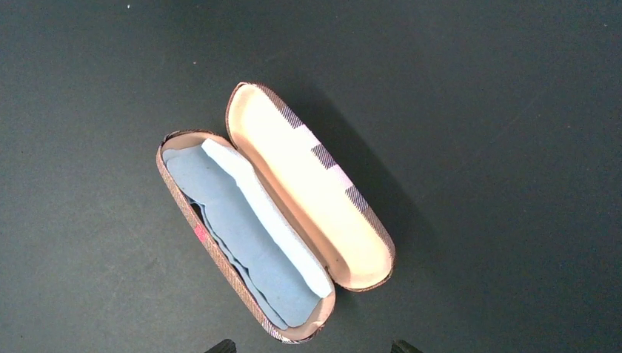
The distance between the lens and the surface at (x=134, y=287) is 9 in.
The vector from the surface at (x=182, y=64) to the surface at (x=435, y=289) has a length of 10 in.
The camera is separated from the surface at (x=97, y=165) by 10 in.
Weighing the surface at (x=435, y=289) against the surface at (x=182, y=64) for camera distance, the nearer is the surface at (x=435, y=289).
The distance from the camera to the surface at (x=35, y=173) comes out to 10 in.
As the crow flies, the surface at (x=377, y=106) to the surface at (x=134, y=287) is 9 in.
